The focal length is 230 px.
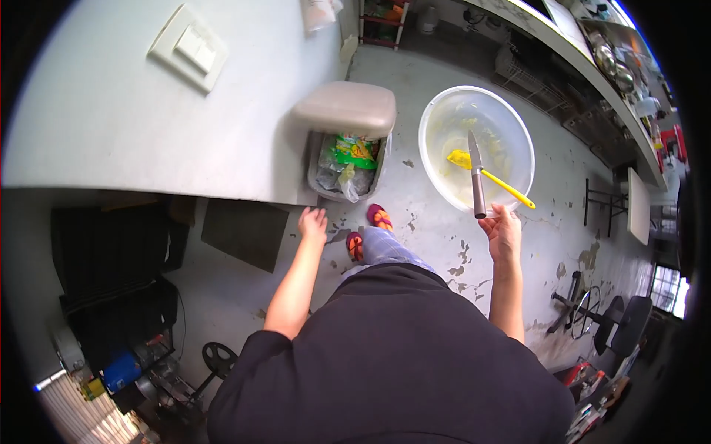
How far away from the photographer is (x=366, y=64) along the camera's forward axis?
1270mm

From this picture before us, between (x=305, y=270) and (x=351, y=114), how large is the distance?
340mm

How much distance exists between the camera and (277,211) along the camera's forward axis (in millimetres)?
1330

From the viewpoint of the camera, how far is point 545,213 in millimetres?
1319

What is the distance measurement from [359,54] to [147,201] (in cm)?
188.4

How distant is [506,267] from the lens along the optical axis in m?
0.31

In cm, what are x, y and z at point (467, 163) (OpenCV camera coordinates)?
(24.4, -12.8, 40.9)

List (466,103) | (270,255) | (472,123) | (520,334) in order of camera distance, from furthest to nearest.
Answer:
(270,255)
(472,123)
(466,103)
(520,334)

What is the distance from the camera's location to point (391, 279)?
0.34 metres

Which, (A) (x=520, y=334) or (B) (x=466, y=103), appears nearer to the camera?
(A) (x=520, y=334)

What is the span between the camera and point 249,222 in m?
1.39

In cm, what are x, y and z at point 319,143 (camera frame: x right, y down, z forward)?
(-10.1, -28.7, 75.6)

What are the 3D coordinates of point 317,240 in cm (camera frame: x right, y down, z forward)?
(-7.0, 3.3, 51.2)

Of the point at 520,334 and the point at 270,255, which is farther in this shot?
the point at 270,255

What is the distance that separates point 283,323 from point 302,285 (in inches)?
3.47

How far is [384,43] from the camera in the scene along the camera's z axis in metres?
1.23

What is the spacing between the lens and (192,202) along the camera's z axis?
1.46 metres

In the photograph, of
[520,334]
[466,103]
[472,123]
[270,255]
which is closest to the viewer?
[520,334]

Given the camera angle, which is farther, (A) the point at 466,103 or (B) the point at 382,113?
(B) the point at 382,113

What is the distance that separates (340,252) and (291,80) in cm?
104.0

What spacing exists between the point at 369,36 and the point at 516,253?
1.65 m

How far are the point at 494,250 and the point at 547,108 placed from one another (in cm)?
198.4

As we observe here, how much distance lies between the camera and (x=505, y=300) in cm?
30.2
